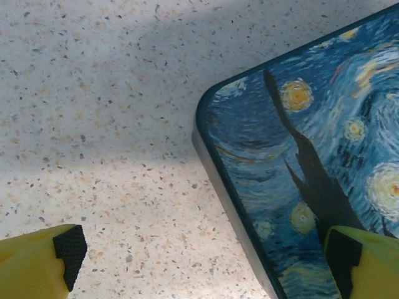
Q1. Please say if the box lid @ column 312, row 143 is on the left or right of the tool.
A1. Easy: right.

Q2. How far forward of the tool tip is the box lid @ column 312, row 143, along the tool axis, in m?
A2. I'd say 0.030 m.

